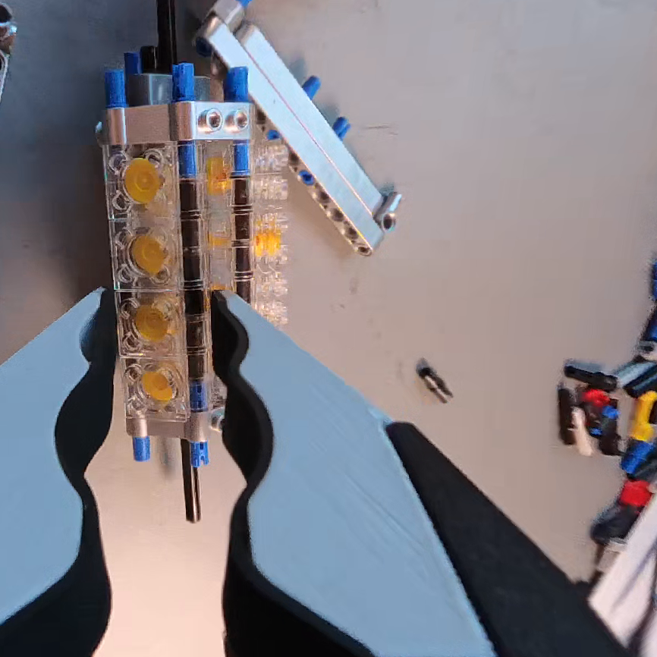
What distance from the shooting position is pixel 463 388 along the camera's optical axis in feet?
0.827

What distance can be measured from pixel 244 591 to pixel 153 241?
8.8 cm

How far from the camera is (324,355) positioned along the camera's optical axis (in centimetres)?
21.4

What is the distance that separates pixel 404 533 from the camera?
8.1 centimetres

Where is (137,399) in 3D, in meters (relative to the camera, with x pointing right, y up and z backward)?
(-0.047, -0.018, -0.144)

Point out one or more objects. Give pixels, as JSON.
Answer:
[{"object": "clear engine block", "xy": [165, 259]}]

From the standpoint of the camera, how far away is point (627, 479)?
316 mm

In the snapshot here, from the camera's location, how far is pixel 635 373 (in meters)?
0.300

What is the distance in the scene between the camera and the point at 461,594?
0.074m

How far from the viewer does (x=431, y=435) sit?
0.808 ft

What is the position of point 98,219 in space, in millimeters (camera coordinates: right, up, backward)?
(-65, 31, -164)

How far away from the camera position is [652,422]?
0.313 meters
